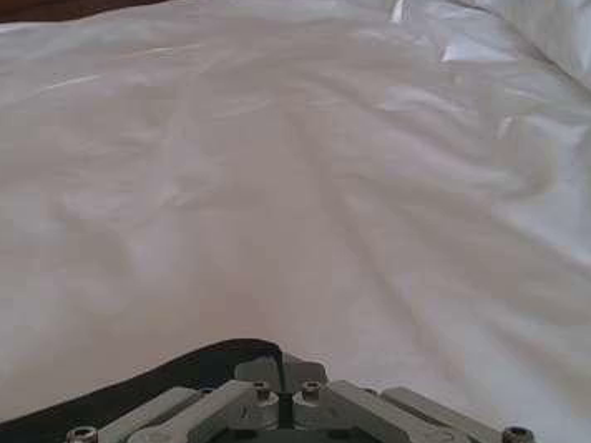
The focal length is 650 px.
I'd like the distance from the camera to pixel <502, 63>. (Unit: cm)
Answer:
66.5
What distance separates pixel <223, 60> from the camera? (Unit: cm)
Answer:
76.0
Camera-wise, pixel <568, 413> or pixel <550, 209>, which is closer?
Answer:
pixel <568, 413>
